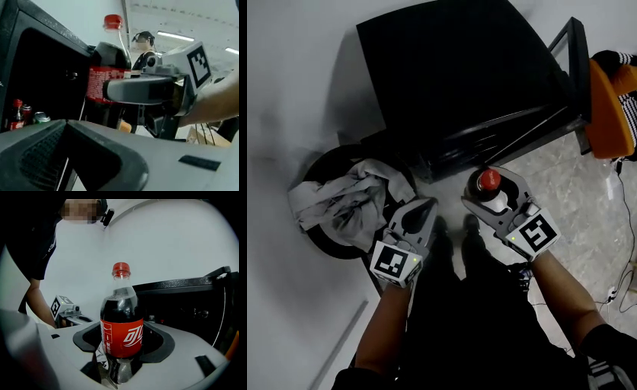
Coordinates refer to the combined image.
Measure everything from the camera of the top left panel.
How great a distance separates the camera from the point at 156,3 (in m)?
2.77

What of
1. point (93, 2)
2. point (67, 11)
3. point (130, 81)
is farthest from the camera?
point (93, 2)

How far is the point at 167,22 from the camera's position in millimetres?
3578

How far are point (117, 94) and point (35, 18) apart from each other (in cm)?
14.3

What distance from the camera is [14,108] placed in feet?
1.00

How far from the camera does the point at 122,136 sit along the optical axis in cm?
9.5

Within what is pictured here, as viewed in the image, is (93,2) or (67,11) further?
(93,2)

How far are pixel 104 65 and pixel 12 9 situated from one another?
13.8 cm

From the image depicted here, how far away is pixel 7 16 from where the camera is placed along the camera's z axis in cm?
7.7

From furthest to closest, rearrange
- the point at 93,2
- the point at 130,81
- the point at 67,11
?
1. the point at 93,2
2. the point at 67,11
3. the point at 130,81

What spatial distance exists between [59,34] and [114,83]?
5.32 inches

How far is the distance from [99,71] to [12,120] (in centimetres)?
33.5

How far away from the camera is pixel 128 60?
18.1cm

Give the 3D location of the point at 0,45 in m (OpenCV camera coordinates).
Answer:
(-0.118, -0.047, 0.083)

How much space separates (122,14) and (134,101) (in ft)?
11.61

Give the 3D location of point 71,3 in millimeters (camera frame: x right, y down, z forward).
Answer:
(-319, -702, 761)

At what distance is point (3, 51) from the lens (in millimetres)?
90

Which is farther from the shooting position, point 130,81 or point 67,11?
point 67,11

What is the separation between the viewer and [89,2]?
1061 millimetres

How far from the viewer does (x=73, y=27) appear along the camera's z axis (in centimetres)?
91.4

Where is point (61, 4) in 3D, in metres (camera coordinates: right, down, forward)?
(-0.348, -0.620, 0.658)

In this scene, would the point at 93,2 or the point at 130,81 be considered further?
the point at 93,2
